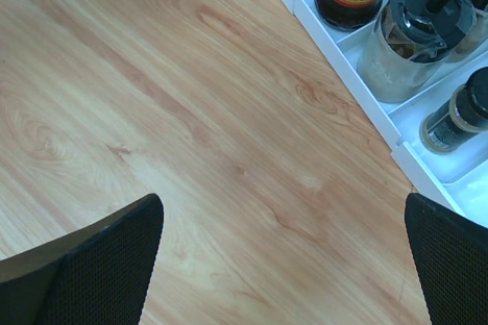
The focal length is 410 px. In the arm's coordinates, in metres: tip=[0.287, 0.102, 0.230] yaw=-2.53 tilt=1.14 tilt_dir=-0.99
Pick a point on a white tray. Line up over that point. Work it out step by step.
White tray: pixel (481, 180)
Spot straight below the gripper: (272, 243)
Error right in the image ~ 0.193 m
Error up in the image ~ 0.056 m
Image right, in the arm's axes = (cos(yaw), sin(yaw)) = (cos(-2.53), sin(-2.53)) = (-0.819, -0.574)
Image up, in the arm's axes = (-sin(yaw), cos(yaw)) = (0.574, -0.819)
Move = error right * image right + error up * image up = 0.193 * (-0.819, -0.574) + 0.056 * (0.574, -0.819) = (-0.126, -0.157) m
Goal = tip + move = (0.287, 0.102) + (-0.126, -0.157) = (0.161, -0.055) m
Distance to move = sqrt((-0.126)**2 + (-0.157)**2) = 0.201 m
Lined up before the move (within 0.02 m)? 0.201 >= 0.02, so no
